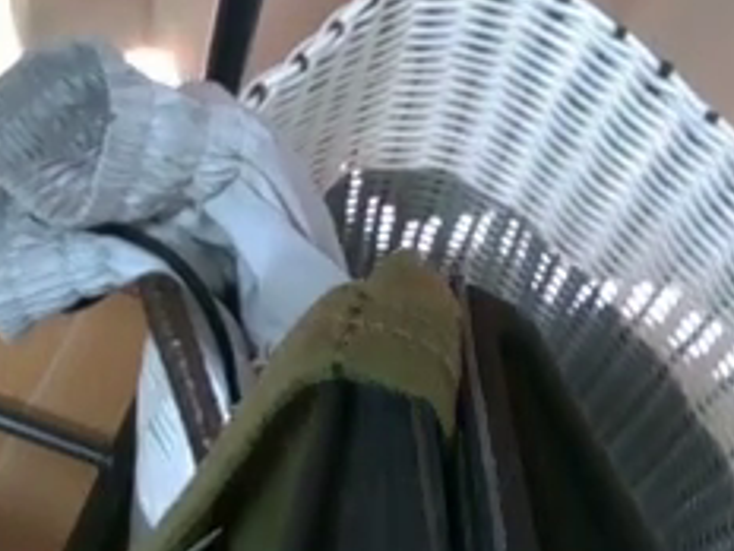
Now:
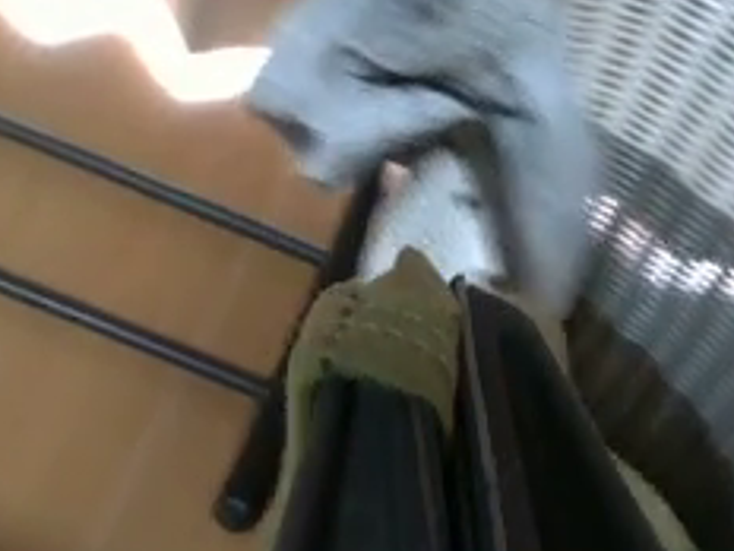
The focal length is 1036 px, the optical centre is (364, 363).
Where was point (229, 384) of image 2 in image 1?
[62, 449]
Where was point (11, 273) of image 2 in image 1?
out of view
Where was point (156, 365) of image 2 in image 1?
out of view
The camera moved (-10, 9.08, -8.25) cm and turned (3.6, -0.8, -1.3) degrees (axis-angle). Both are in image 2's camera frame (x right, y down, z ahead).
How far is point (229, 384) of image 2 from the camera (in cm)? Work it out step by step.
In image 1: (62, 449)
Lens distortion: small
Without the rotation = (62, 449) rotated by (-3.6, 0.8, 1.3) degrees = (73, 508)
Disparity in x = 73 - 229 = -156 px
Pixels from centre = 73 - 364 = -291 px
Depth = (focal length · move right - pixels from centre · move ahead) / disparity = (1036 · (-10) - (-291) · (-8.25)) / (-156) = (-10360 - 2400.75) / (-156) = -12760.75 / (-156) = 81.8 cm
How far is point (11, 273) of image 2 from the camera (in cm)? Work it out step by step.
In image 1: out of view, so can't triangulate
Depth ≈ 84.4 cm
